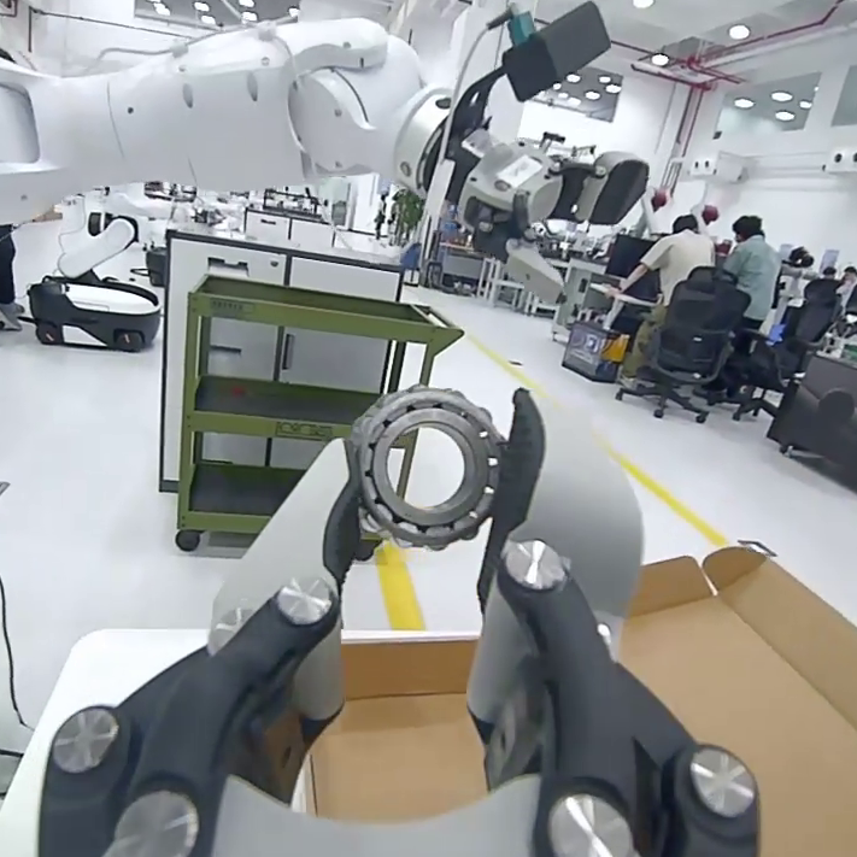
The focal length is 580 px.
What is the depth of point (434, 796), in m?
0.46
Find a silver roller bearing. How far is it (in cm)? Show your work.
Pixel: (399, 414)
Edge pixels: (415, 545), (432, 389)
Span in pixels = sqrt((432 - 415)^2 + (545 - 389)^2) = 157 px
True span: about 3.4 cm
Distance = focal length * true span / span in pixels = 580 * 3.4 / 157 = 12.6 cm
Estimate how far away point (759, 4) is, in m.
4.73
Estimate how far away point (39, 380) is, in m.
2.63
